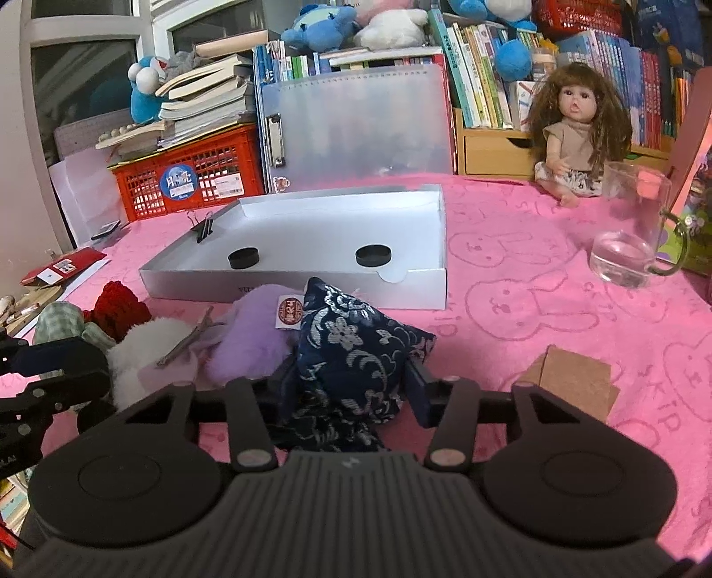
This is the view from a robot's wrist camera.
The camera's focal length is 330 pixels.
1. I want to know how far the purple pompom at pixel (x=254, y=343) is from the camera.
Depth: 0.158 meters.
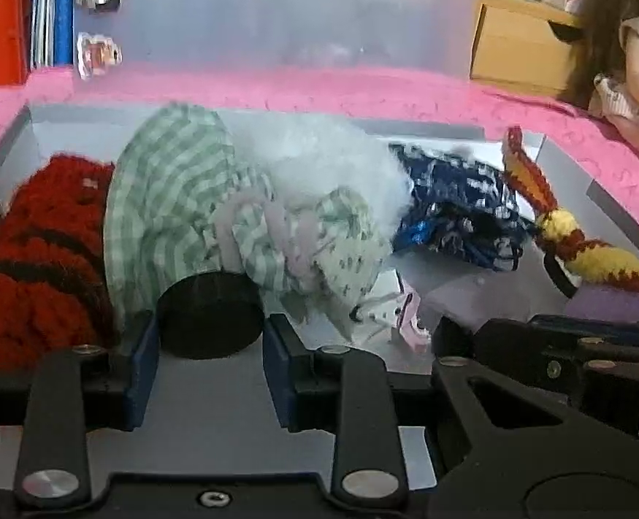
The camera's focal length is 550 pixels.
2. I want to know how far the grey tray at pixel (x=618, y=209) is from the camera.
Depth: 0.260 meters.
